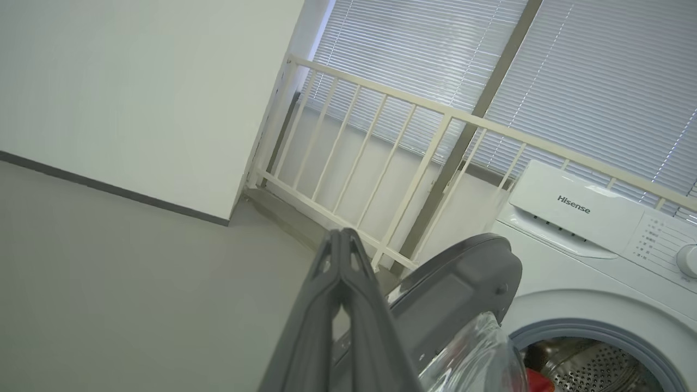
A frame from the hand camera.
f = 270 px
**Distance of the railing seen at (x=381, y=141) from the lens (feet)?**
4.9

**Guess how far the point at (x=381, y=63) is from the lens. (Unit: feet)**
5.2

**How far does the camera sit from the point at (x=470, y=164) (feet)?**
4.4

